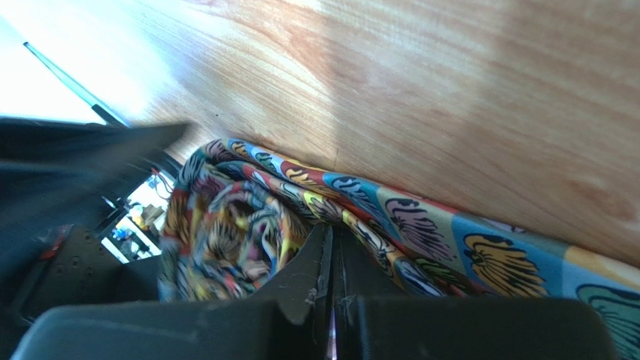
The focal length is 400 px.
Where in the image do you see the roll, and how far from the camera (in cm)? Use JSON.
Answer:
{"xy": [227, 232], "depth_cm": 15.4}

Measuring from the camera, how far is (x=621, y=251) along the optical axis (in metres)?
0.06

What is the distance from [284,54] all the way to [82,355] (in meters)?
0.07

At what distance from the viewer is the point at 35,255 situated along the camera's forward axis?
7.30 inches

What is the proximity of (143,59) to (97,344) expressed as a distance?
172 mm

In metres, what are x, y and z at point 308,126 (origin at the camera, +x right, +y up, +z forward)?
(-0.003, 0.014, 0.106)

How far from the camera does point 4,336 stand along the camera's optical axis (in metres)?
0.15

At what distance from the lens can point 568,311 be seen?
0.03 m

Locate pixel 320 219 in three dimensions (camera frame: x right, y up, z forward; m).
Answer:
(0.000, -0.013, 0.134)

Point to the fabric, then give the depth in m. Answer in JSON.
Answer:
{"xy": [328, 207], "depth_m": 0.123}

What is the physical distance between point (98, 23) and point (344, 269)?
0.17 meters

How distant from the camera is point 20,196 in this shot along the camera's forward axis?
13.4 centimetres

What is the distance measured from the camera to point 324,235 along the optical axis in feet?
0.41

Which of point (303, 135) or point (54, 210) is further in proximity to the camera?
point (54, 210)

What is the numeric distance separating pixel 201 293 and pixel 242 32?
10.6 cm

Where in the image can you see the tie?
(506,264)

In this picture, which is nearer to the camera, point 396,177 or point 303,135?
point 396,177

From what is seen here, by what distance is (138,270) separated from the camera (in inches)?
8.68

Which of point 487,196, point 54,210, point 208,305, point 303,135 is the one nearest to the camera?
point 208,305

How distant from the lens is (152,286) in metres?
0.21
